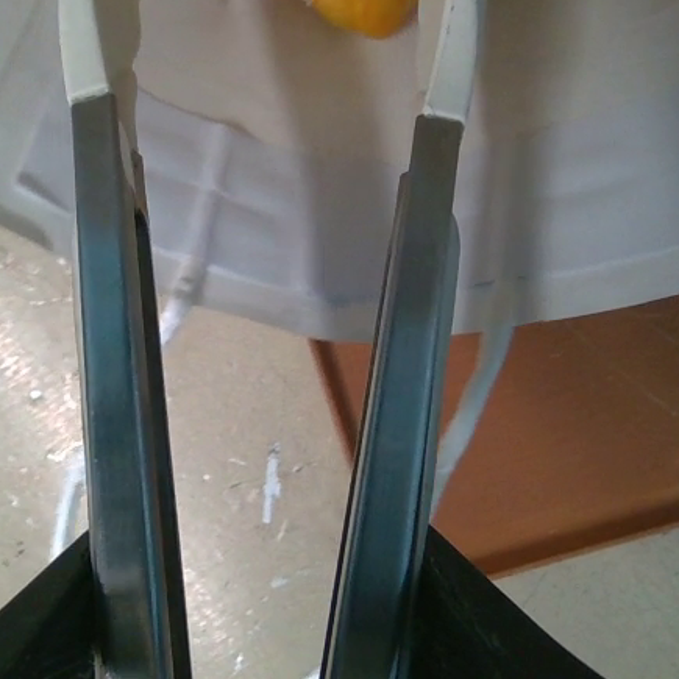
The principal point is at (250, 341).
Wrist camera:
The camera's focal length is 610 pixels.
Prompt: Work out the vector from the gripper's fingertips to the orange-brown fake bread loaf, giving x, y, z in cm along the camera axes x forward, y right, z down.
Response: 10.1, 3.7, -14.2

